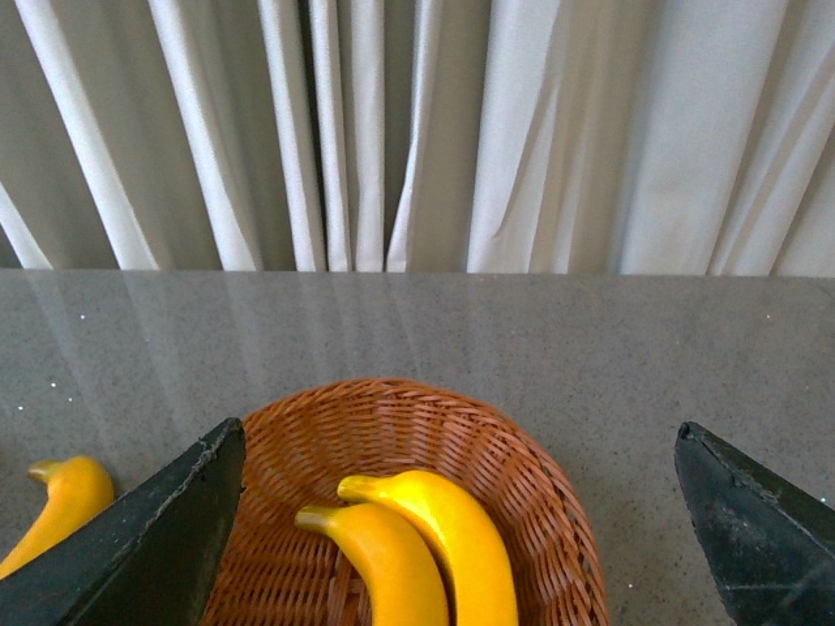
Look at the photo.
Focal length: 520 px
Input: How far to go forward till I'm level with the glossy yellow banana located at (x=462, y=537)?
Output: approximately 10.6 cm
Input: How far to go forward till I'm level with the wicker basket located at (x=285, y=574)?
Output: approximately 11.2 cm
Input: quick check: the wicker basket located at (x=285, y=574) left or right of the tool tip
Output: left
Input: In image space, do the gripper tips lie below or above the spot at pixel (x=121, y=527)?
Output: above
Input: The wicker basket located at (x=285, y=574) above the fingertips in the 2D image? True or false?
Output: false
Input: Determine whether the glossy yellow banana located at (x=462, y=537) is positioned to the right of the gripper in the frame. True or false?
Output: true
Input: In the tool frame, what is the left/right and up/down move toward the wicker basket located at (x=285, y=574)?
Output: left: 8.6 cm, down: 21.3 cm
